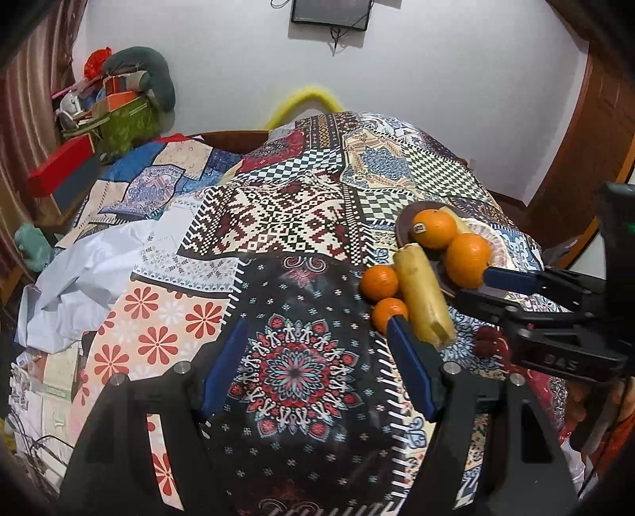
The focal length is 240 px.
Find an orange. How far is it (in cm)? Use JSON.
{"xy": [389, 307], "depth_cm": 20.9}
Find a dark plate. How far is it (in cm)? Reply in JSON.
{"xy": [404, 221], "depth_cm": 31.9}
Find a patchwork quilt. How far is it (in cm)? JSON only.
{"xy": [318, 425], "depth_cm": 14.1}
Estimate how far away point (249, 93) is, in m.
1.153
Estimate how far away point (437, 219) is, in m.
0.276
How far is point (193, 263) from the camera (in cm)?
25.1
